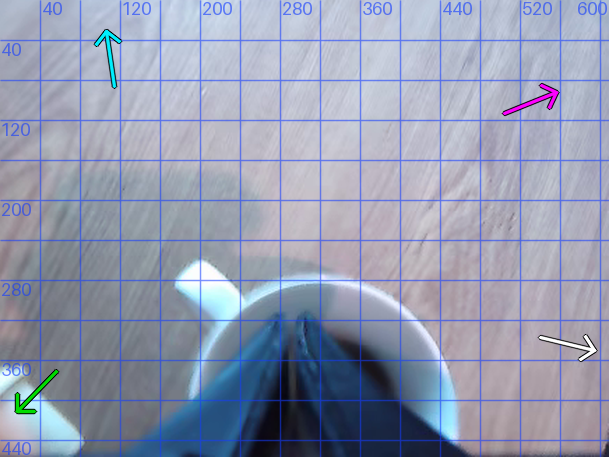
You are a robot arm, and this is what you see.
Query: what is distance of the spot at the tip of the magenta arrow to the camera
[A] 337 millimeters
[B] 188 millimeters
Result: A
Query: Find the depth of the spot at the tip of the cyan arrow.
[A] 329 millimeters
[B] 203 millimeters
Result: A
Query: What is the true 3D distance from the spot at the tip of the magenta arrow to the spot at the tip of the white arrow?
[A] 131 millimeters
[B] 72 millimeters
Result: A
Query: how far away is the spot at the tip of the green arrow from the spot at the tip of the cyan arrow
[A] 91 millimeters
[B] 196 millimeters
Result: B
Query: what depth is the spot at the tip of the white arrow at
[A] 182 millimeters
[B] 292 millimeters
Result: B
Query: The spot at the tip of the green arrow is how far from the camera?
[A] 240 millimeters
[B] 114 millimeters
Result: A
